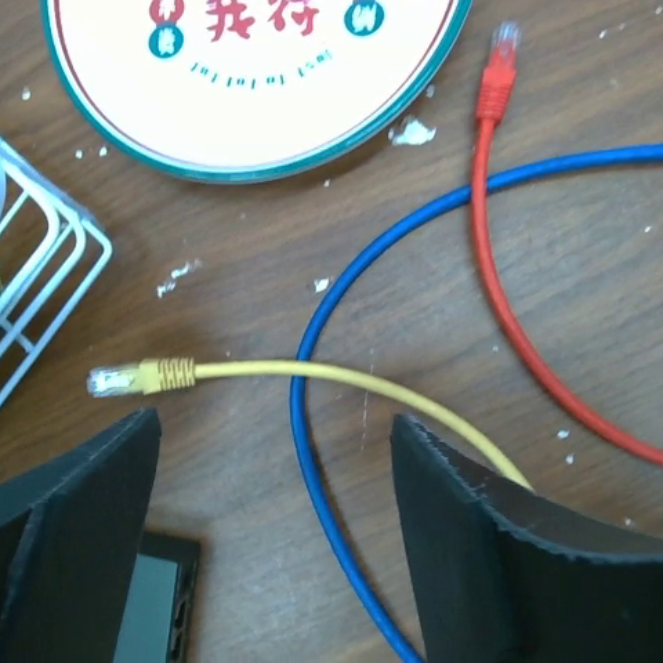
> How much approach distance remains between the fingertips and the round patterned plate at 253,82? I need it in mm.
about 170 millimetres
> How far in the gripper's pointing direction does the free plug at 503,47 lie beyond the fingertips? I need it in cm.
about 15.9 centimetres
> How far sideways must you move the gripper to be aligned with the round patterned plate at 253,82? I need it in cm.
1.3 centimetres left
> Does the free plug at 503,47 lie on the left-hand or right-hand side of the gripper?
right
